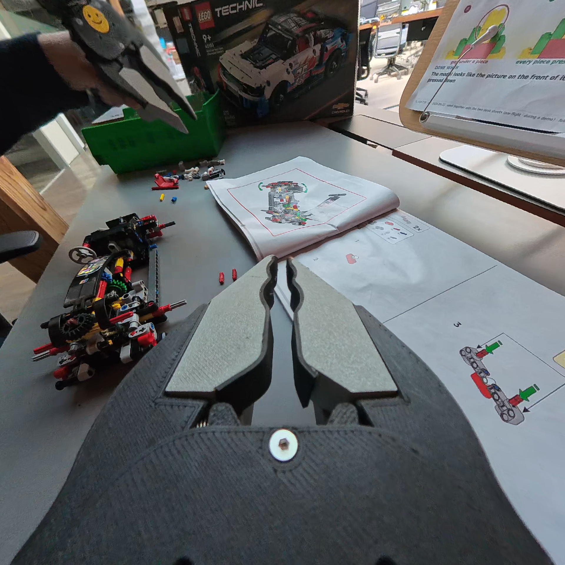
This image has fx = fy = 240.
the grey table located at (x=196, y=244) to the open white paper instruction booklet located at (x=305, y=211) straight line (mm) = 155
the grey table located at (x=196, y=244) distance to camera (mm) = 322
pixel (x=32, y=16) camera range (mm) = 4041
